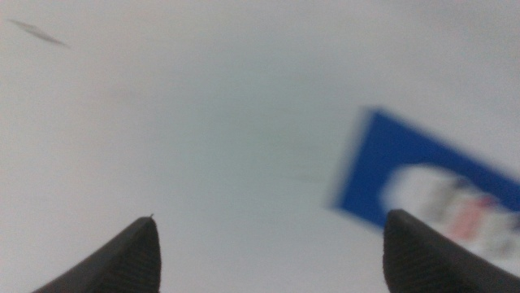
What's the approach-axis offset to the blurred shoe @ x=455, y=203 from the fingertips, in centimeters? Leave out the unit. 16.9
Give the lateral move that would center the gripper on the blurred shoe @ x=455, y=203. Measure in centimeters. right: 16.0
